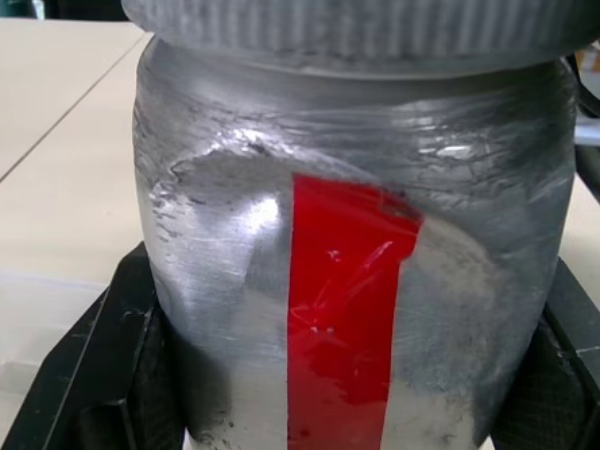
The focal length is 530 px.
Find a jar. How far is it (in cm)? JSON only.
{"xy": [348, 282], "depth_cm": 5.5}
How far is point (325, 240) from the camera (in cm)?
5.4
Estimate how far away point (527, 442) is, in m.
0.067
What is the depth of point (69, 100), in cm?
44.5
